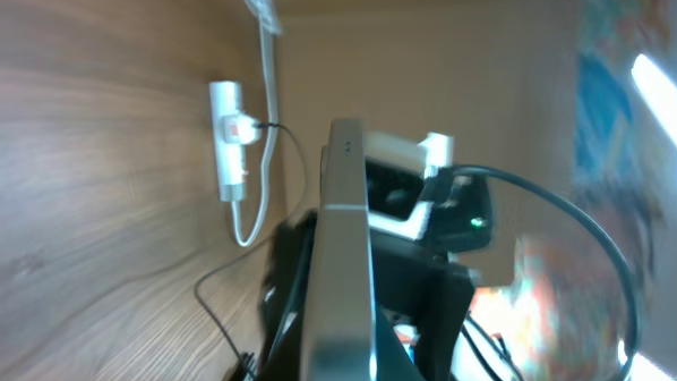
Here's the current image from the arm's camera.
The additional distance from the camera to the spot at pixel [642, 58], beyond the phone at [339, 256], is 2.183 m.
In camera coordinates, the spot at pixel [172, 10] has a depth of 0.494 m.
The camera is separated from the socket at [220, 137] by 0.614 m.
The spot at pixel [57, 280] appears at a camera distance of 0.313 m.
